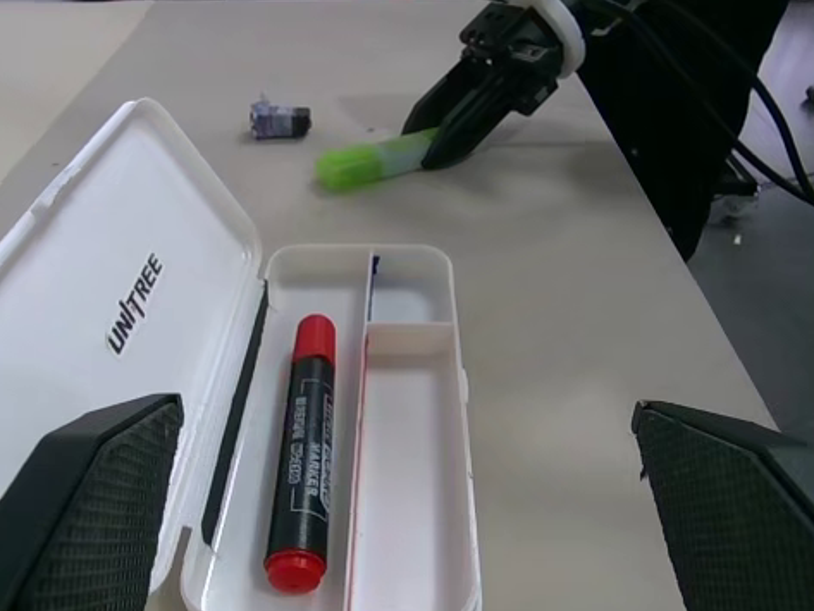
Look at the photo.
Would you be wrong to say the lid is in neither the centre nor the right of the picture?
No
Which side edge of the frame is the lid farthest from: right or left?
Right
